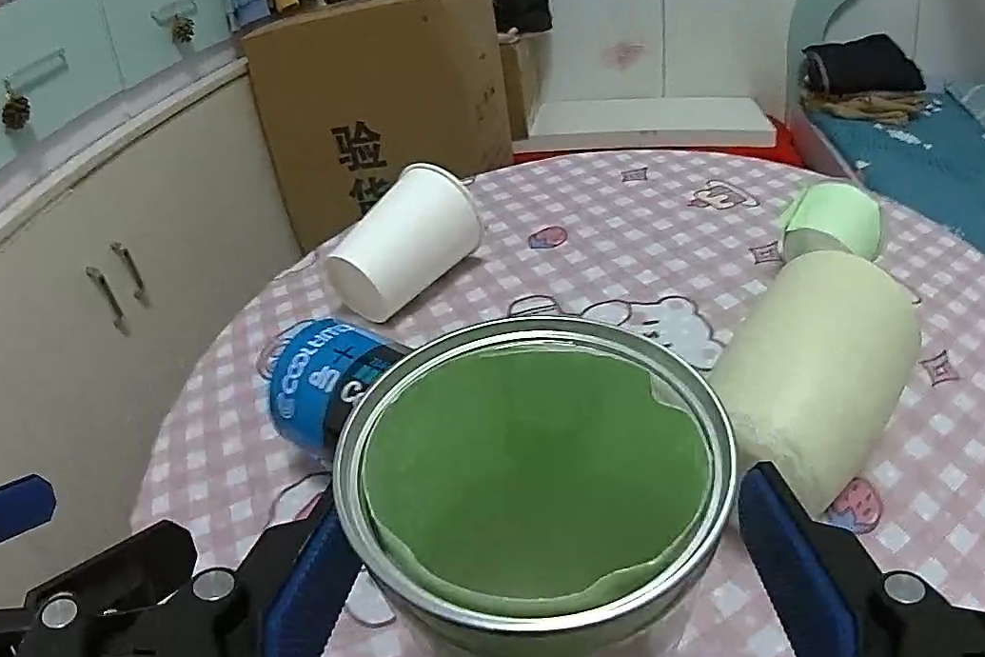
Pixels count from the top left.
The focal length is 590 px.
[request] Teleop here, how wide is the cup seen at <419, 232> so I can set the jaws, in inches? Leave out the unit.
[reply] 2.4
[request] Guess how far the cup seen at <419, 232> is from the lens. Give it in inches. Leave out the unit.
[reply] 13.6
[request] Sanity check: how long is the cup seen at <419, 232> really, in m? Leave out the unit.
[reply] 0.103
